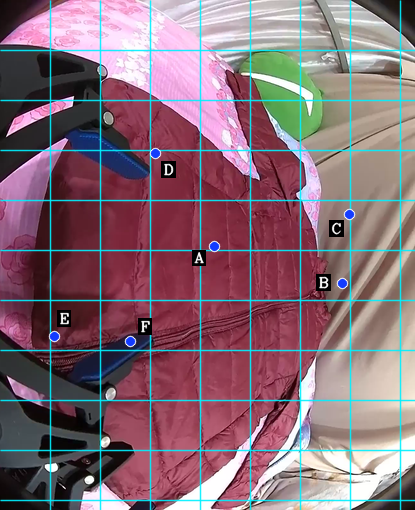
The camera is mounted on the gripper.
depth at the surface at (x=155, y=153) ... 6.2 inches
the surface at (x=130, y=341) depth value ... 3.7 inches
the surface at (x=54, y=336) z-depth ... 3.2 inches
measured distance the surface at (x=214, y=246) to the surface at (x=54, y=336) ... 6.9 inches
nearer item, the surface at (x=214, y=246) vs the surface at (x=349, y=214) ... the surface at (x=214, y=246)
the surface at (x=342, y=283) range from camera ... 17.9 inches
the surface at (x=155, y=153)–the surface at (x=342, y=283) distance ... 21.9 inches
